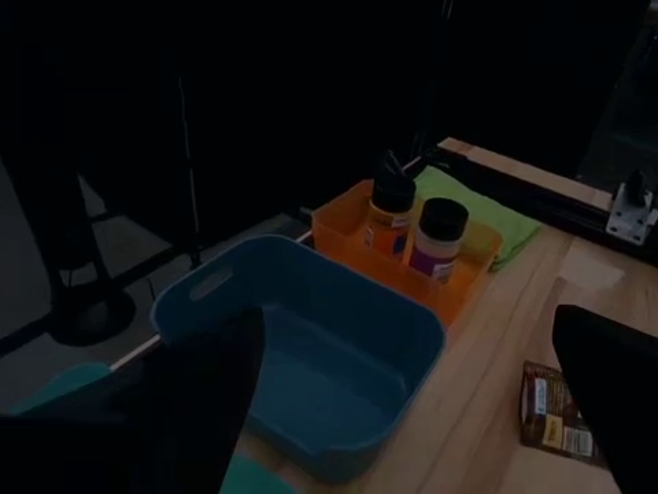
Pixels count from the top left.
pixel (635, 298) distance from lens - 0.510 metres
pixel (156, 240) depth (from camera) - 1.950 metres
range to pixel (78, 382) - 0.316 metres
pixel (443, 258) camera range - 0.433 metres
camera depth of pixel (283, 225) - 2.047 metres
